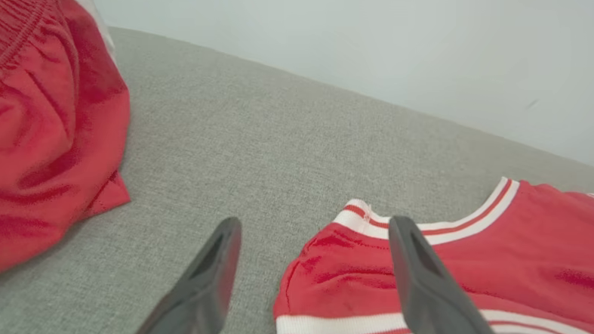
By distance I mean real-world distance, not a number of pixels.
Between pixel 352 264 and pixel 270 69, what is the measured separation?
289 mm

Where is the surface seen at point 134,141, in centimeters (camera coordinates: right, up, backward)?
(-11.1, 1.7, -26.1)

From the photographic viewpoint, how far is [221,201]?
225mm

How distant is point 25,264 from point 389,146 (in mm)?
258

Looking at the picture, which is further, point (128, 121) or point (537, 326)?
point (128, 121)

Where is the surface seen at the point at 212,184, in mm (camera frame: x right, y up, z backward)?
(-53, -11, -236)

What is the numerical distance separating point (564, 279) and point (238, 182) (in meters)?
0.20

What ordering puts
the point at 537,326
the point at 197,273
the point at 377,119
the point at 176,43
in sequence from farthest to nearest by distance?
the point at 176,43
the point at 377,119
the point at 537,326
the point at 197,273

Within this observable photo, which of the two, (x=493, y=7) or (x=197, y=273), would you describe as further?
(x=493, y=7)

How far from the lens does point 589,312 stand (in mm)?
165

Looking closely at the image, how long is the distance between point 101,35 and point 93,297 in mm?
158

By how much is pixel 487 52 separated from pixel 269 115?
1.205 feet

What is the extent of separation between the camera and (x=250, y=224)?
21.4cm

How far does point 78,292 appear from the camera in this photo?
16.6cm

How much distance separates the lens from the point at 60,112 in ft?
0.62

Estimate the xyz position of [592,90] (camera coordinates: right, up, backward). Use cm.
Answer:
(41.3, 10.9, -50.7)

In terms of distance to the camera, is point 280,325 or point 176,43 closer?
point 280,325

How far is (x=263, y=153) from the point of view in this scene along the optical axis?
0.894ft

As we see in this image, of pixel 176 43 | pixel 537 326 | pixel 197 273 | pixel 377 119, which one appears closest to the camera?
pixel 197 273

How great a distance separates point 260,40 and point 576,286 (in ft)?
1.70

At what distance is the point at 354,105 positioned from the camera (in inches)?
14.59

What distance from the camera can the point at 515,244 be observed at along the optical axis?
0.22 m

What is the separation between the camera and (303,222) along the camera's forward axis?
0.22 m
